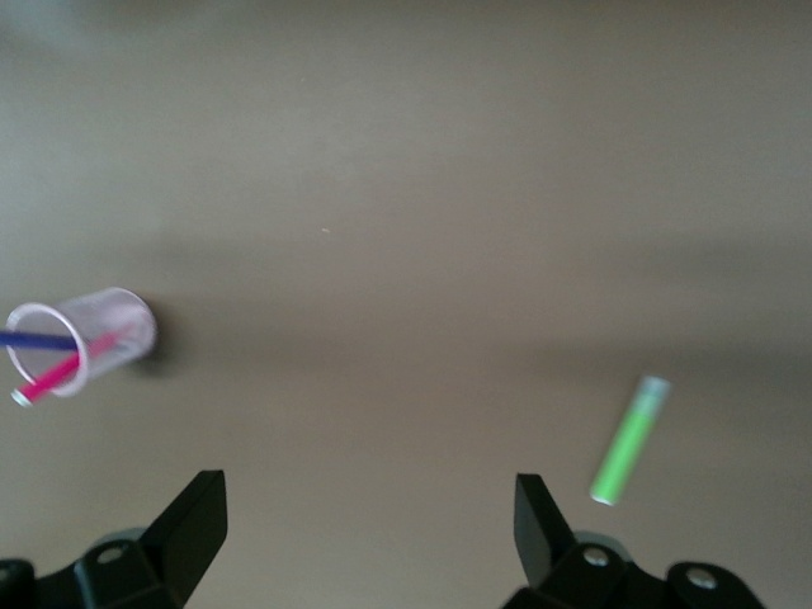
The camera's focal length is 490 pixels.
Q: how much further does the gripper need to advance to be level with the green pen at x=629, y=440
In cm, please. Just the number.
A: 26.8
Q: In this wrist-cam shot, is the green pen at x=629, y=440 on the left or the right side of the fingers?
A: right
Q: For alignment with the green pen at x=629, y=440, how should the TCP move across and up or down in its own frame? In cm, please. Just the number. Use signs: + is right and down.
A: [21.4, 9.4]
